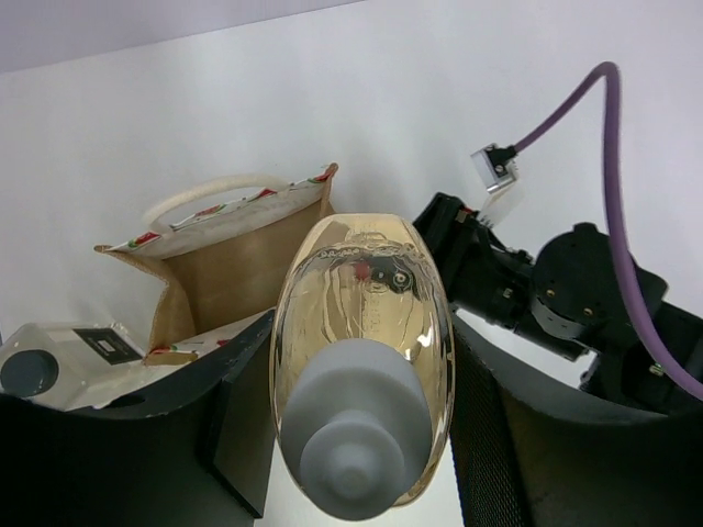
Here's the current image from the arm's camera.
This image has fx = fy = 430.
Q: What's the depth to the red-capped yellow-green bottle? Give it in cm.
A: I don't see any red-capped yellow-green bottle in this image.
Q: does the bag at pixel (236, 270) exceed 20 cm in distance from the camera
Answer yes or no.
A: yes
